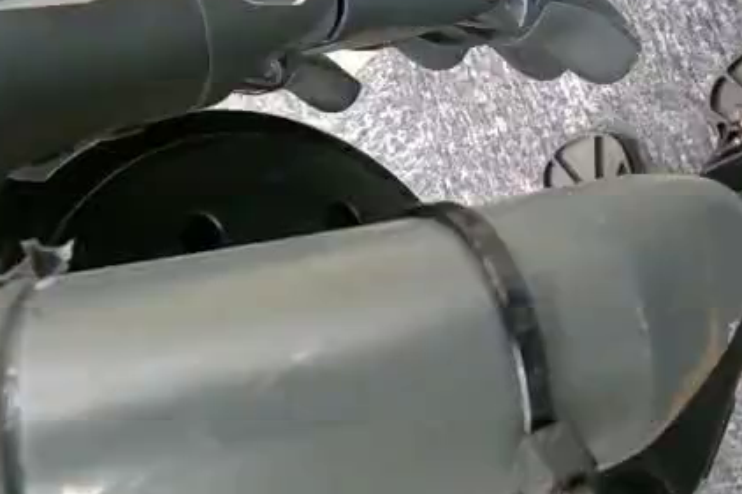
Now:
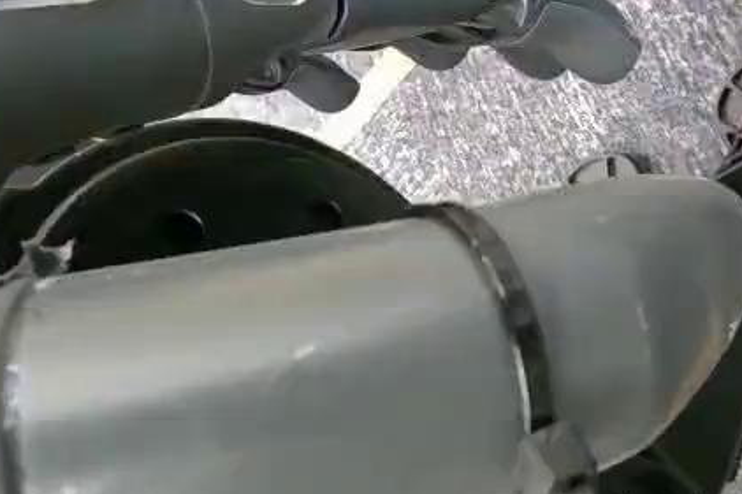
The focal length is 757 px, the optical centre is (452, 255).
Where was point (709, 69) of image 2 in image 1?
[705, 55]
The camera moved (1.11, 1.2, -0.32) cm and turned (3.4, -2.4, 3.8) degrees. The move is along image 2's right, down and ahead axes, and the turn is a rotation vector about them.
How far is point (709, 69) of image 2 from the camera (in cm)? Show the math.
In image 1: (705, 55)
Lens distortion: small
With the camera's turn undone = (705, 55) rotated by (-3.4, 2.4, -3.8) degrees = (724, 83)
Parallax in x = 724 - 709 = 15 px
Pixels from centre = 724 - 452 = 272 px
Depth = (focal length * move right - pixels from centre * move ahead) / parallax = (757 * 1.11 - 272 * (-0.32)) / 15 = (840.27 - (-87.04)) / 15 = 927.31 / 15 = 61.8 cm
